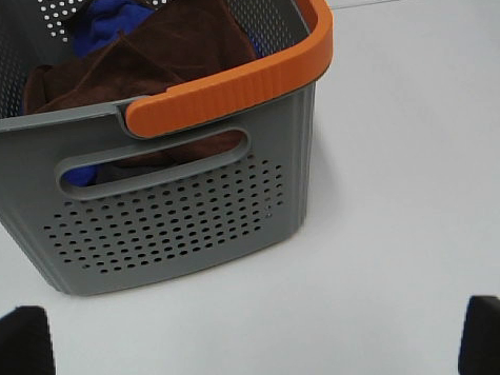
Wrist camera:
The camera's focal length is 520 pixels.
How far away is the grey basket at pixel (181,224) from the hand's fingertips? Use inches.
10.3

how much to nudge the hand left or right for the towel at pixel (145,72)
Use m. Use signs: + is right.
-0.099

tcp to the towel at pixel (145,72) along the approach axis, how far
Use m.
0.417

